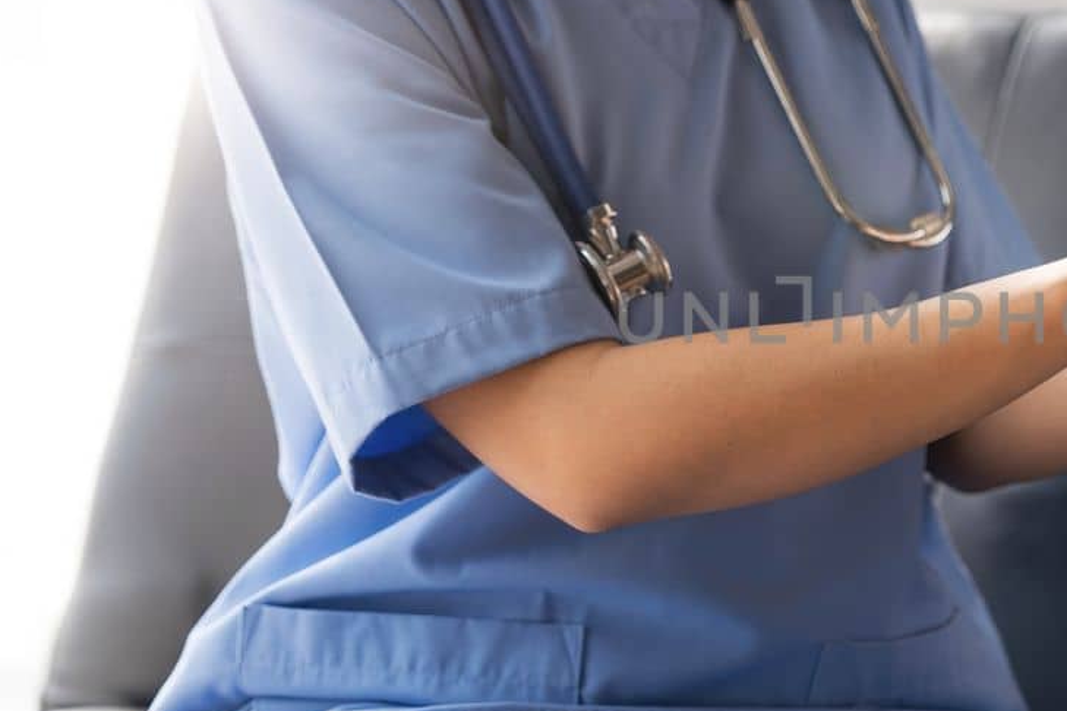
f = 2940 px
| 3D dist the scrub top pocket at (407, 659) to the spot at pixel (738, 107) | 10.2in |
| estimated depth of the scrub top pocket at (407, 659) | 43.9in |
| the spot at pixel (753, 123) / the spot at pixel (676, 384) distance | 7.1in |
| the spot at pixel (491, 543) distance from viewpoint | 44.3in |
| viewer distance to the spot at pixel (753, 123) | 47.0in |
